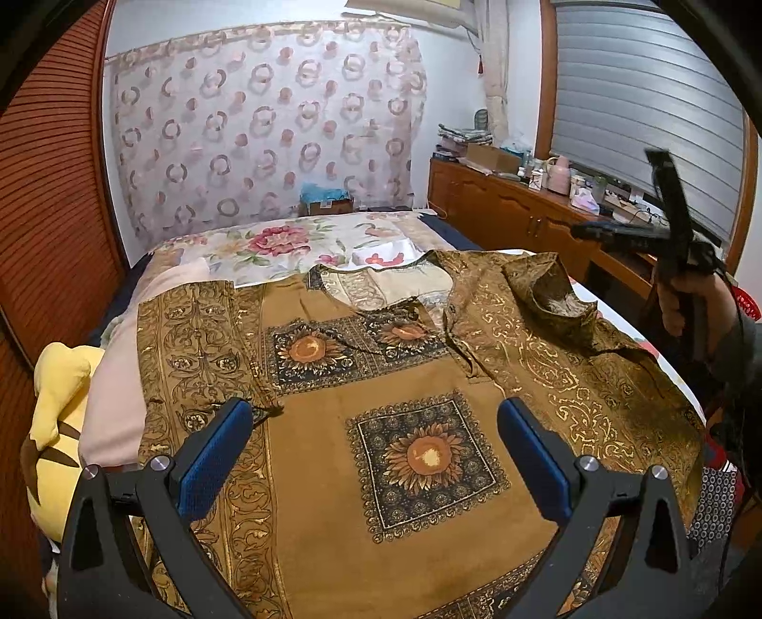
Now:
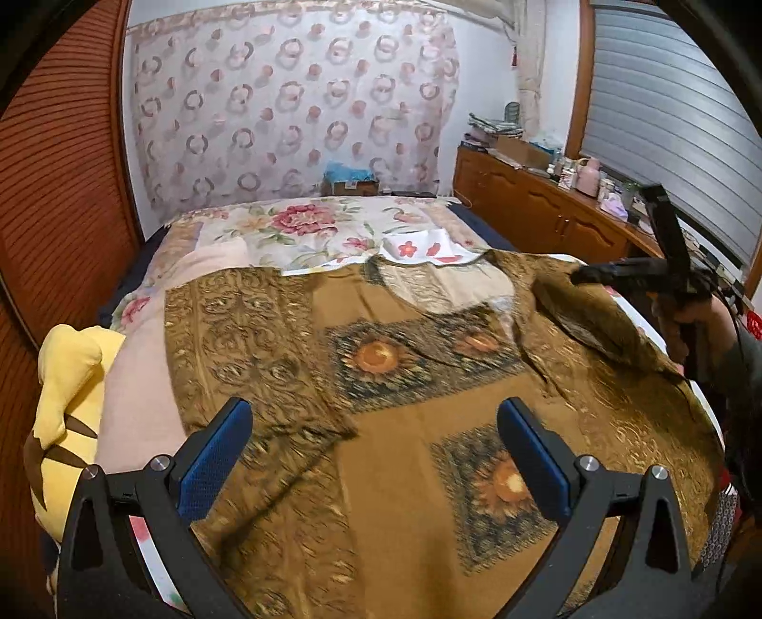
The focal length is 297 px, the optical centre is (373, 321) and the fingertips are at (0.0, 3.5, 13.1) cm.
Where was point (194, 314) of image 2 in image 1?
[159, 320]
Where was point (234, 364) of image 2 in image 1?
[187, 357]
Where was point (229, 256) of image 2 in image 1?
[192, 274]
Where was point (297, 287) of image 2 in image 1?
[247, 297]
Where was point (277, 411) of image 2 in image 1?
[218, 393]
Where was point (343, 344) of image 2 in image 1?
[280, 340]
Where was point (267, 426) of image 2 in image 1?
[207, 402]
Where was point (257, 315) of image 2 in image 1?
[209, 319]
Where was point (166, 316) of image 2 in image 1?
[138, 324]
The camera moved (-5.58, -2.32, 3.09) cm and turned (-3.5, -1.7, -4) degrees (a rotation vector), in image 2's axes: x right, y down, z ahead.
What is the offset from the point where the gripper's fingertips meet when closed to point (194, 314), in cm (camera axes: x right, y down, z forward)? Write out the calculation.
Match in image 1: (159, 320)
Lens distortion: too large to triangulate
Depth by eye ≈ 20.7 cm
Right of the camera ≈ -14.4 cm
Down from the camera ≈ -0.6 cm
Offset = (right, down, depth) - fingertips = (-14.4, -0.6, 20.7) - (0.0, 3.5, 13.1) = (-14.4, -4.1, 7.6) cm
If I closed now, would that point be between the fingertips? no
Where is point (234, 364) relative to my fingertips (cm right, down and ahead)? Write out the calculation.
Match in image 1: (187, 357)
Lens distortion: large, but it mostly cancels out here
Without the rotation = (187, 357) rotated by (3.5, 1.7, 4) degrees = (198, 326)
Disparity in y = 326 - 364 = -38 px
Pixels from centre = 326 - 321 = 5 px
Depth = (focal length · move down - pixels from centre · move ahead) / disparity = (297 · (-2.32) - 5 · 3.09) / (-38) = (-689.04 - 15.45) / (-38) = -704.49 / (-38) = 18.5 cm
Right of the camera ≈ -9.5 cm
Down from the camera ≈ 3.0 cm
Offset = (right, down, depth) - fingertips = (-9.5, 3.0, 18.5) - (0.0, 3.5, 13.1) = (-9.5, -0.5, 5.4) cm
If I closed now, would that point be between the fingertips? no
